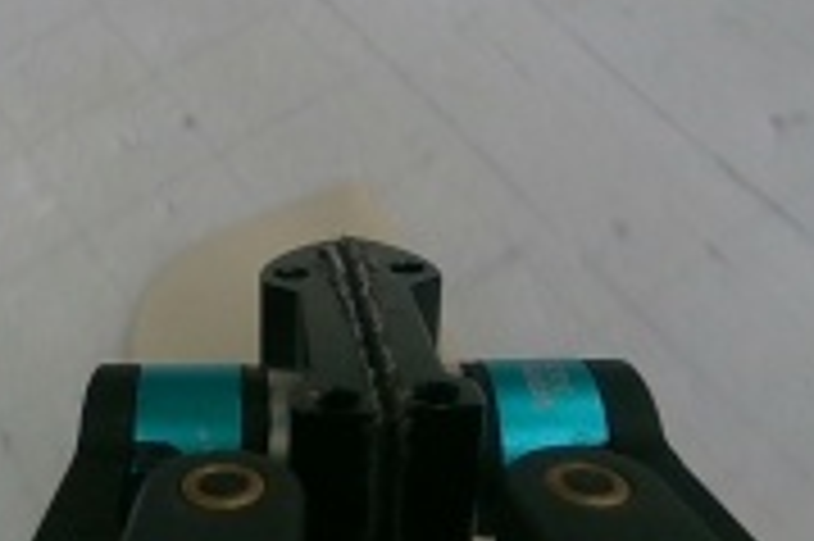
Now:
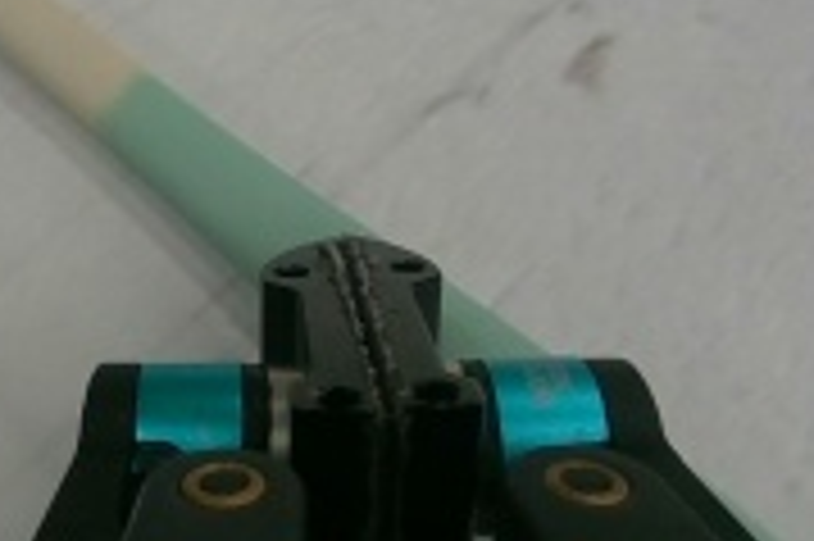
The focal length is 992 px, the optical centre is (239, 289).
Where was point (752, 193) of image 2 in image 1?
out of view
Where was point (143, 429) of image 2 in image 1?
on the gripper
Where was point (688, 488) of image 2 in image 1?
on the gripper
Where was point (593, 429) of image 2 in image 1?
on the gripper
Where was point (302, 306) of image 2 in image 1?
on the gripper
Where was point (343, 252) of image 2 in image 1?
on the gripper
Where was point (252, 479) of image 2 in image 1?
on the gripper
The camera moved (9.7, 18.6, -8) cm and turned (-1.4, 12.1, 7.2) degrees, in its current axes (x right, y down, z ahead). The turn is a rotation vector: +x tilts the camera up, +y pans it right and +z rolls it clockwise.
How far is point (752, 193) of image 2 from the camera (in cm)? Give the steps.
In image 1: out of view, so can't triangulate
Depth ≈ 12.7 cm
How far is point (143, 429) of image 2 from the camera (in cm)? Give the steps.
In image 1: it moves with the camera, so can't triangulate
Depth ≈ 7.8 cm
